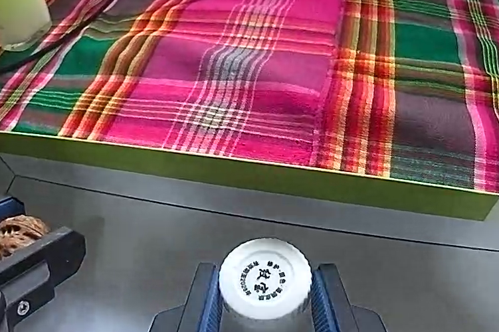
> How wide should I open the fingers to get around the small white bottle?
approximately 2.6 cm
